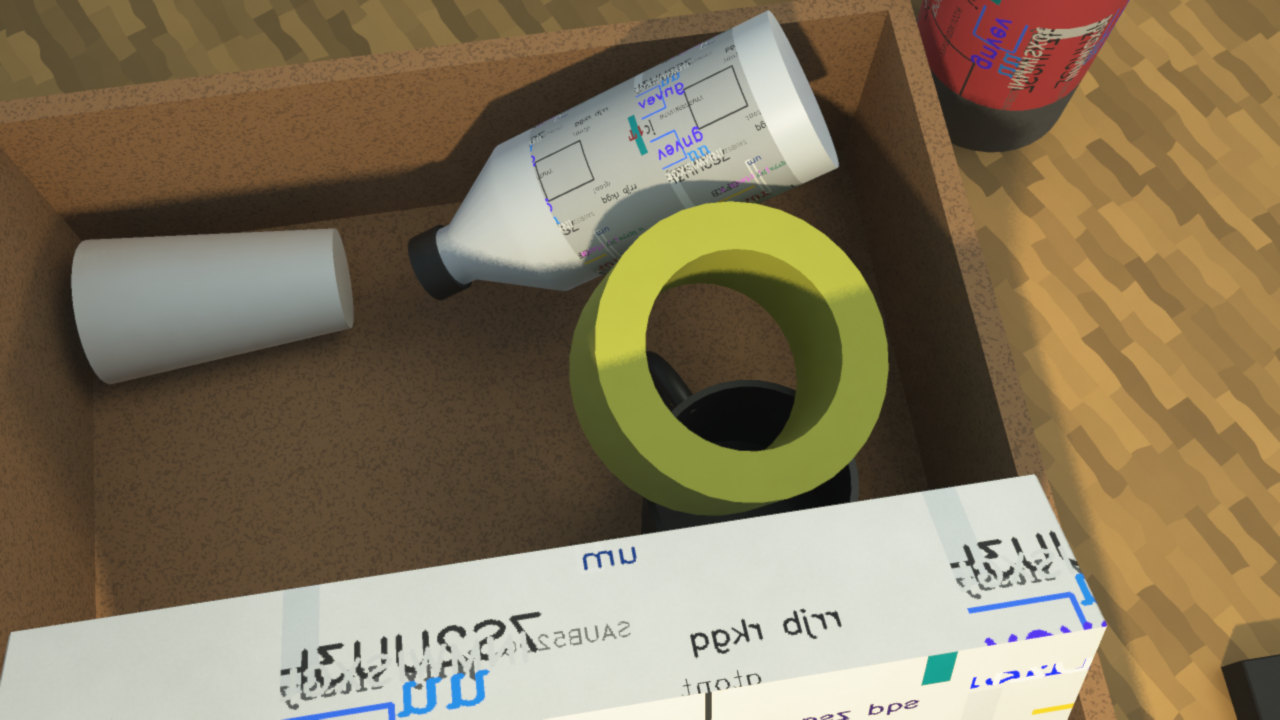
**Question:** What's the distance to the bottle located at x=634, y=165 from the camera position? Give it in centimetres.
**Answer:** Around 49.7 centimetres.

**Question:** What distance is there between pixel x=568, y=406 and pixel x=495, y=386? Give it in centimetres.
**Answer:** Around 3.6 centimetres.

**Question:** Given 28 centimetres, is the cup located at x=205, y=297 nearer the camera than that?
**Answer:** No.

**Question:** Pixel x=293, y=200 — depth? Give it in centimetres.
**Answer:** Around 62.1 centimetres.

